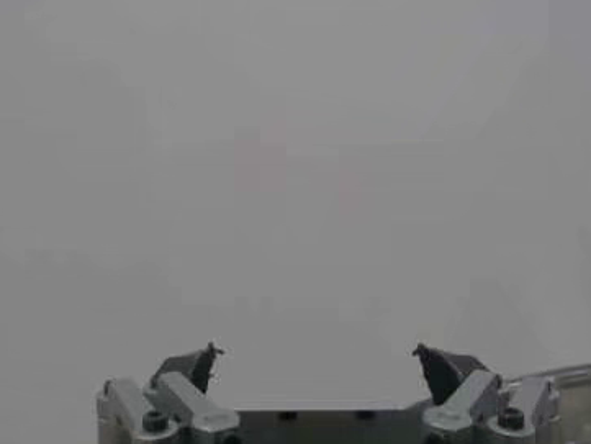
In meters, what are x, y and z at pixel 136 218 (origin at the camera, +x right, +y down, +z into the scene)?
(-0.197, -0.004, 0.667)

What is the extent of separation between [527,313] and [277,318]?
350 mm

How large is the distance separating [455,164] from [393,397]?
0.331 meters

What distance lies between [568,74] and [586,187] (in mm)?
176

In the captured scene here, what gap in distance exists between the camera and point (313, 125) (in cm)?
73.2

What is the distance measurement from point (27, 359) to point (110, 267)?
0.461 feet

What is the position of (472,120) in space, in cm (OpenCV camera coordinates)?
(25.5, -14.6, 78.1)

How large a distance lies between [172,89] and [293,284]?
29.8 centimetres

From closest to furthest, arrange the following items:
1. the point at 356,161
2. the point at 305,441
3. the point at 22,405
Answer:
the point at 305,441 < the point at 22,405 < the point at 356,161

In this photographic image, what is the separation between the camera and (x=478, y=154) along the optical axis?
0.776 meters

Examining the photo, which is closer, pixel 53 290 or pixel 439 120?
pixel 53 290

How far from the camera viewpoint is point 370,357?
0.691 m

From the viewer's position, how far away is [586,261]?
2.561ft

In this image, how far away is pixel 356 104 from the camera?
750 mm

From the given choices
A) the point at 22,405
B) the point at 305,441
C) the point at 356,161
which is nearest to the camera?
the point at 305,441

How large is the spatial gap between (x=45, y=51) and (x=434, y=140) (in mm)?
530

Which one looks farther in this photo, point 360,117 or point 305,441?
point 360,117

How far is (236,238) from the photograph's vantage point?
68.7 centimetres

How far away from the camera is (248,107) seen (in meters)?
0.719

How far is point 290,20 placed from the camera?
75.2 cm

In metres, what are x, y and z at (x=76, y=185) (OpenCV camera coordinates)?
(-0.270, -0.044, 0.658)

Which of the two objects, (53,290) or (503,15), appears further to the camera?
(503,15)

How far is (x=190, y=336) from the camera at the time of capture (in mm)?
656
